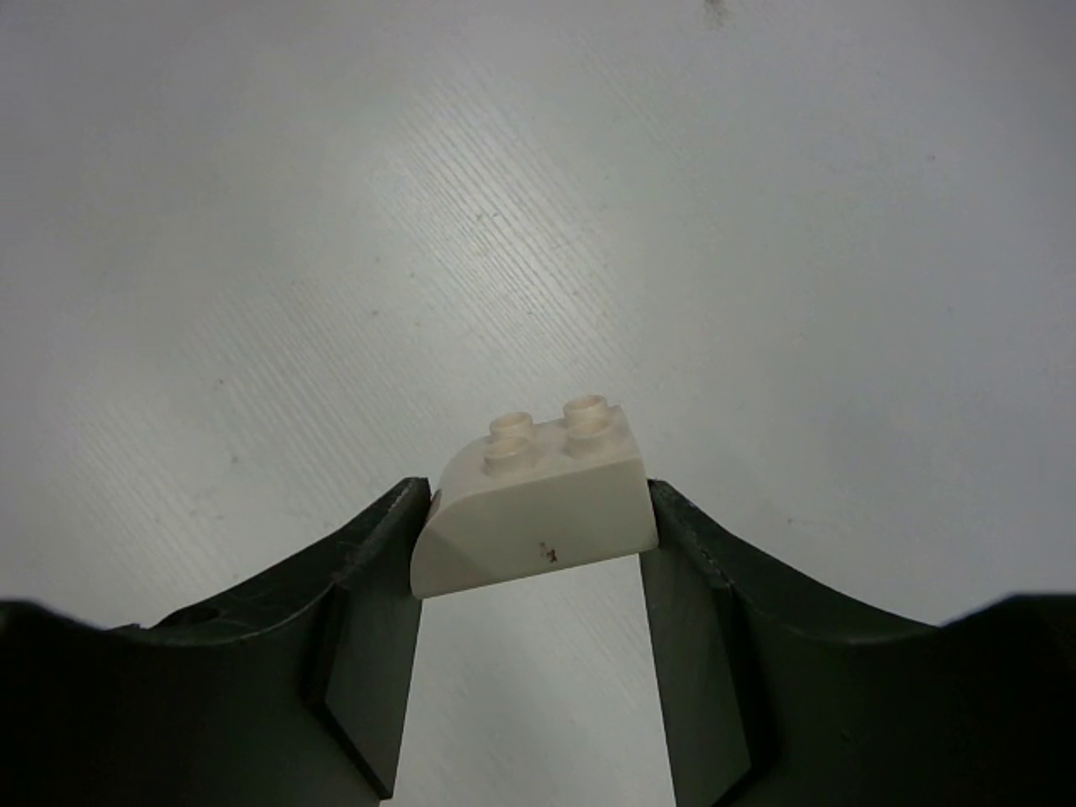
* **the white sloped two-stud lego grip opening:** 4 centimetres
